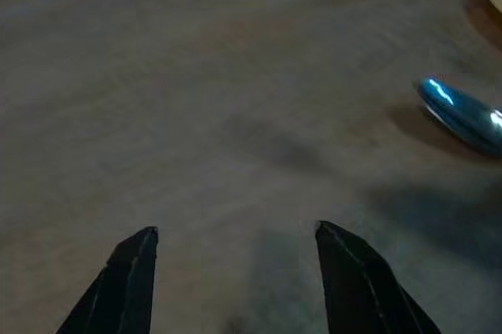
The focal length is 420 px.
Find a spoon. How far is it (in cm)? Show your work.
Pixel: (470, 118)
Edge pixels: (461, 140), (481, 101)
Size in pixels = √((481 − 461)² + (140 − 101)²) = 44 px
True size ≈ 2.3 cm
Depth = focal length × true size / size in pixels = 420 × 2.3 / 44 = 22.0 cm
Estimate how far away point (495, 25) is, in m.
0.30
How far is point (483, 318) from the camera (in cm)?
16.8
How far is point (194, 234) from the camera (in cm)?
19.3
